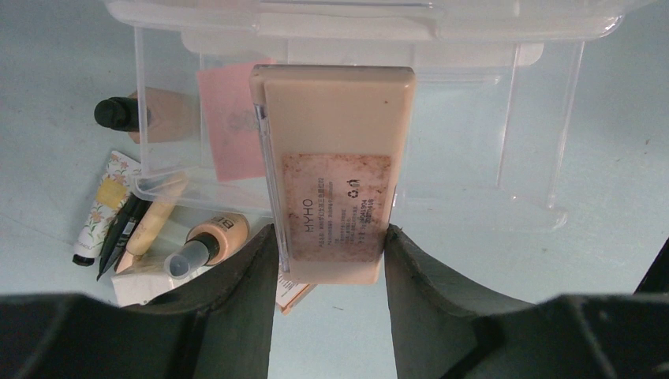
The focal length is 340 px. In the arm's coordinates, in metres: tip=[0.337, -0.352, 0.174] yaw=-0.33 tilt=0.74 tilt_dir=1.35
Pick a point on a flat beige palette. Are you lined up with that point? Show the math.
Flat beige palette: at (335, 157)
Going straight down, the gripper lands at: (332, 231)
Gap right in the picture ≈ 0.005 m
Gap up in the picture ≈ 0.034 m
Picture right, in the arm's axes = (cos(yaw), sin(yaw)) = (cos(-0.33), sin(-0.33)) = (0.946, -0.324)
Picture up, in the arm's axes = (-sin(yaw), cos(yaw)) = (0.324, 0.946)
Move = gap right · picture right + gap up · picture up = 0.005 · (0.946, -0.324) + 0.034 · (0.324, 0.946) = (0.016, 0.031) m
Goal = tip + move = (0.337, -0.352) + (0.016, 0.031) = (0.353, -0.321) m
Length of the move = √(0.016² + 0.031²) = 0.035 m
Lined up (within 0.02 m)? 0.035 ≥ 0.02, so no
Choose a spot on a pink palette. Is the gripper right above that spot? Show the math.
Pink palette: at (229, 123)
Going straight down, the gripper lands at: (332, 231)
Gap right in the picture ≈ -0.073 m
Gap up in the picture ≈ 0.051 m
Picture right, in the arm's axes = (cos(yaw), sin(yaw)) = (cos(-0.33), sin(-0.33)) = (0.946, -0.324)
Picture up, in the arm's axes = (-sin(yaw), cos(yaw)) = (0.324, 0.946)
Move = gap right · picture right + gap up · picture up = -0.073 · (0.946, -0.324) + 0.051 · (0.324, 0.946) = (-0.053, 0.072) m
Goal = tip + move = (0.337, -0.352) + (-0.053, 0.072) = (0.284, -0.280) m
Length of the move = √((-0.053)² + 0.072²) = 0.089 m
Lined up (within 0.02 m)? 0.089 ≥ 0.02, so no
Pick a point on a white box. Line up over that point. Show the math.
White box: at (141, 284)
Going straight down, the gripper lands at: (332, 231)
Gap right in the picture ≈ -0.180 m
Gap up in the picture ≈ -0.082 m
Picture right, in the arm's axes = (cos(yaw), sin(yaw)) = (cos(-0.33), sin(-0.33)) = (0.946, -0.324)
Picture up, in the arm's axes = (-sin(yaw), cos(yaw)) = (0.324, 0.946)
Move = gap right · picture right + gap up · picture up = -0.180 · (0.946, -0.324) + (-0.082) · (0.324, 0.946) = (-0.197, -0.019) m
Goal = tip + move = (0.337, -0.352) + (-0.197, -0.019) = (0.140, -0.371) m
Length of the move = √((-0.197)² + (-0.019)²) = 0.198 m
Lined up already (within 0.02 m)? 0.198 ≥ 0.02, so no
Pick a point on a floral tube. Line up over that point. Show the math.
Floral tube: at (102, 205)
Going straight down, the gripper lands at: (332, 231)
Gap right in the picture ≈ -0.232 m
Gap up in the picture ≈ -0.018 m (as if seen from straight overhead; perspective puts the point's pixel above the landing spot)
Picture right, in the arm's axes = (cos(yaw), sin(yaw)) = (cos(-0.33), sin(-0.33)) = (0.946, -0.324)
Picture up, in the arm's axes = (-sin(yaw), cos(yaw)) = (0.324, 0.946)
Move = gap right · picture right + gap up · picture up = -0.232 · (0.946, -0.324) + (-0.018) · (0.324, 0.946) = (-0.225, 0.058) m
Goal = tip + move = (0.337, -0.352) + (-0.225, 0.058) = (0.112, -0.294) m
Length of the move = √((-0.225)² + 0.058²) = 0.232 m
Lined up already (within 0.02 m)? 0.232 ≥ 0.02, so no
